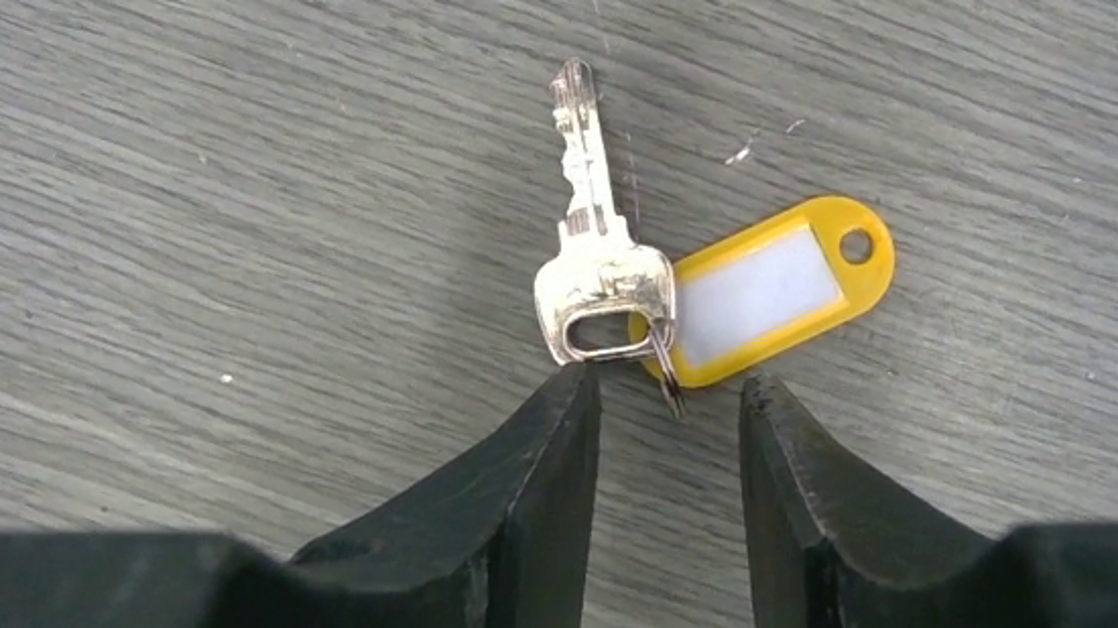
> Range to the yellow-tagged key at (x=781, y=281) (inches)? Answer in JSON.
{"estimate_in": 6.1}
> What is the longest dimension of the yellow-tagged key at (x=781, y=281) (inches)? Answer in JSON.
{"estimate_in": 1.6}
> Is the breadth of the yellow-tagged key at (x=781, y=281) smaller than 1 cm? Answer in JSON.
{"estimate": false}
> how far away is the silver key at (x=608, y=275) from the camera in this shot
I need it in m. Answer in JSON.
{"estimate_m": 0.151}
